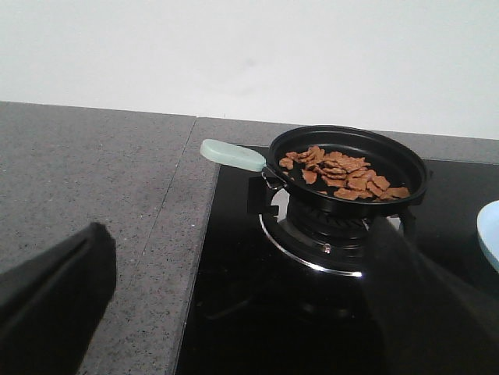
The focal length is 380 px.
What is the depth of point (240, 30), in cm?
60.7
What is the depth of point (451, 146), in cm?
65.1
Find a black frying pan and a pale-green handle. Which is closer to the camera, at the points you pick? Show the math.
Black frying pan: at (394, 162), depth ≈ 44.8 cm
Pale-green handle: at (222, 152), depth ≈ 34.2 cm
Comparison: 34.2 < 44.8
Answer: pale-green handle
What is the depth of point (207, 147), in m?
0.342
